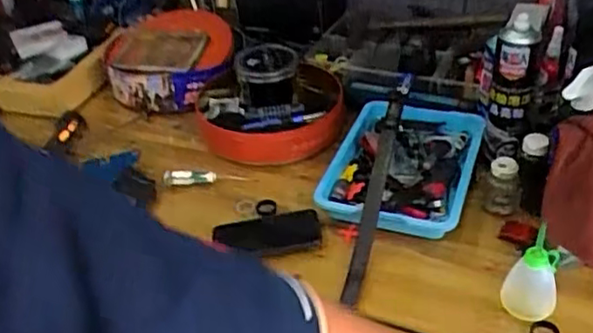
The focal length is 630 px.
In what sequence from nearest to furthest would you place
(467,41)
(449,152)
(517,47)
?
(517,47), (449,152), (467,41)

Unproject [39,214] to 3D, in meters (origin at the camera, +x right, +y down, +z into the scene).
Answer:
(-0.082, 0.016, 0.203)

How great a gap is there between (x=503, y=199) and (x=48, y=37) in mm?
1028

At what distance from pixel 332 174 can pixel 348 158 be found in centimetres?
5.2

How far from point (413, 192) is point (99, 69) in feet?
2.381

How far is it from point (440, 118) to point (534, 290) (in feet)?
1.541

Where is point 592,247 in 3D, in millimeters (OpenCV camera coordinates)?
(416, 113, 873)

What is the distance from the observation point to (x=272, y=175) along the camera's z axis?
110.0 centimetres

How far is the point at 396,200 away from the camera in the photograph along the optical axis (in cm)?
103.5

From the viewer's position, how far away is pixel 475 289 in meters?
0.894

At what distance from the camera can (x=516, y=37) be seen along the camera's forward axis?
3.305 feet

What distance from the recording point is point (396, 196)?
3.420 feet

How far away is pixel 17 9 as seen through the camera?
1.587 m

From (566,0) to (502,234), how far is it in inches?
31.23

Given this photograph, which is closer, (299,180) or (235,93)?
(299,180)

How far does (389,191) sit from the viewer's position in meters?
1.044

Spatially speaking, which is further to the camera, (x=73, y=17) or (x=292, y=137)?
(x=73, y=17)

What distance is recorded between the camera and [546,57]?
1.382 m

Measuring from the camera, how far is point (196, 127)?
3.971 ft

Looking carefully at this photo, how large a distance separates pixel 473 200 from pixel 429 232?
0.142 metres

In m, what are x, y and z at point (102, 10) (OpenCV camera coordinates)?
(-0.455, -0.366, 1.492)

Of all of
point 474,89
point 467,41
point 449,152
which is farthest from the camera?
point 467,41
